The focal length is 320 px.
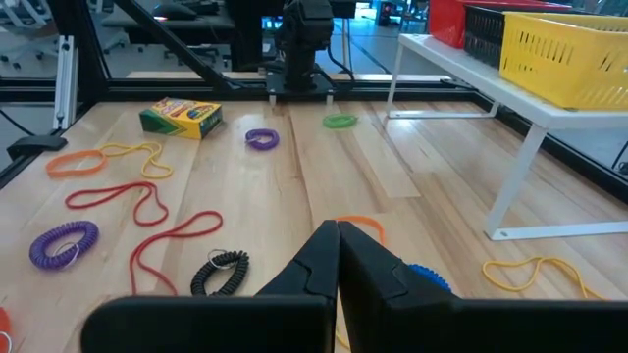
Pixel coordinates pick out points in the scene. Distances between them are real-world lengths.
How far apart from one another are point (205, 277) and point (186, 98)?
42.2 centimetres

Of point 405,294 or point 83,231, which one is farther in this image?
point 83,231

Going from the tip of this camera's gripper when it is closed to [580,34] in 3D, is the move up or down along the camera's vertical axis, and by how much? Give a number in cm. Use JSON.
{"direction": "up", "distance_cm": 12.6}

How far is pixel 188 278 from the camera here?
0.861 ft

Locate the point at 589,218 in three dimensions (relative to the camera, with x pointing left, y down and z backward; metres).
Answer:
(-0.319, 0.045, -0.360)

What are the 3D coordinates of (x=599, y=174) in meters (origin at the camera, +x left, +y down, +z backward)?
(-0.383, -0.007, -0.418)

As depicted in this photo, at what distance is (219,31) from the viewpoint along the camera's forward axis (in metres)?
0.923

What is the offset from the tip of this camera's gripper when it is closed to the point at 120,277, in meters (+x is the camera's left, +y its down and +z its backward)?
(0.167, 0.063, -0.149)

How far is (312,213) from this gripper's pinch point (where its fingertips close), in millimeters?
231

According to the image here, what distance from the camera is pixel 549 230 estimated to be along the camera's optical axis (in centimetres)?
33.5

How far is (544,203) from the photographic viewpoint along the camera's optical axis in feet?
1.243

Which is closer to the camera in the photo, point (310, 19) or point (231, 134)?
point (231, 134)

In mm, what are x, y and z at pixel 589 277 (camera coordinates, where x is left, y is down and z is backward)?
(-253, 90, -286)

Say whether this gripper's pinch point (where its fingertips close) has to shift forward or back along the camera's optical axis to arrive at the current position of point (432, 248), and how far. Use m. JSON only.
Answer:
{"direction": "forward", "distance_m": 0.198}

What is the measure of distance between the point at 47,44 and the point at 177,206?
4.316 meters

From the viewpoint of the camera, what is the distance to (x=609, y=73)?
23.6cm

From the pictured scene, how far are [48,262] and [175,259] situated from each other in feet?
0.325

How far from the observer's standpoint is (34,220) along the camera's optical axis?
0.308 metres

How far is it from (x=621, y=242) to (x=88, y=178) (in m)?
0.590

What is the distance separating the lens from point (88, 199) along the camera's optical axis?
338 mm

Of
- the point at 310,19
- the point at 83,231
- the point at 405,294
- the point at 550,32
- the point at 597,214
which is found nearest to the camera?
the point at 405,294

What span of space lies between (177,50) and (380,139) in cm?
37.2

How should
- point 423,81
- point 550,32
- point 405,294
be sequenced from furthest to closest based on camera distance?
point 423,81, point 550,32, point 405,294

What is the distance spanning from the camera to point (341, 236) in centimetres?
9.0

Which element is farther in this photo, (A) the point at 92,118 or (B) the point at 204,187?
(A) the point at 92,118

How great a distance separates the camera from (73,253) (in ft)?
0.881

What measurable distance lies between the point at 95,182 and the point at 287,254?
0.809 ft
